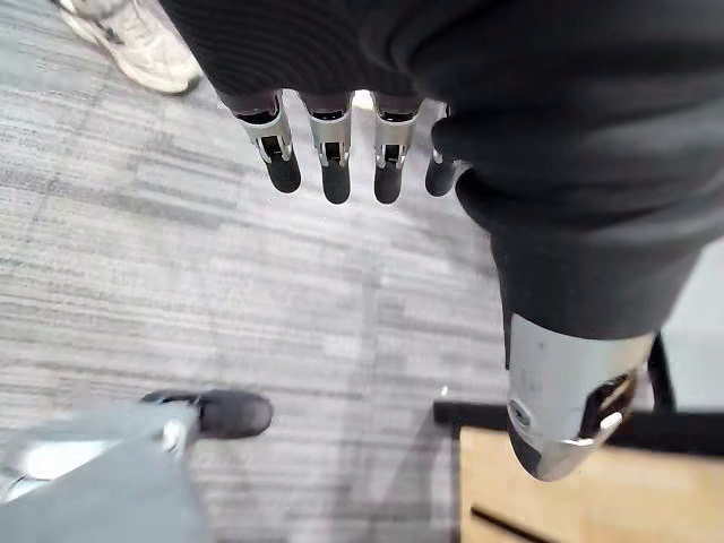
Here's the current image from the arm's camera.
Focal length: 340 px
Prompt: What's the depth to the floor at (x=170, y=261)? (Unit: centimeters) Number only.
Response: 57.5

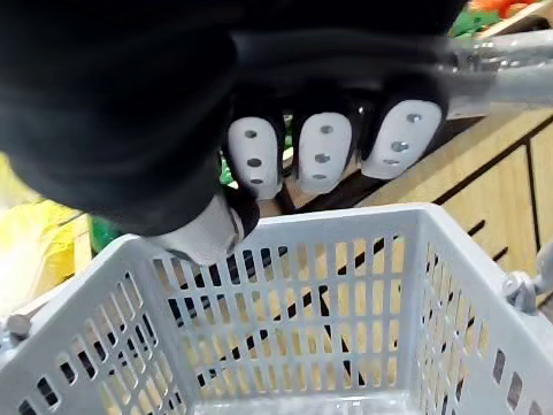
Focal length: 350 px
Prompt: What's the depth to point (x=352, y=397)? (Unit: centimeters) Number only.
Response: 33.9

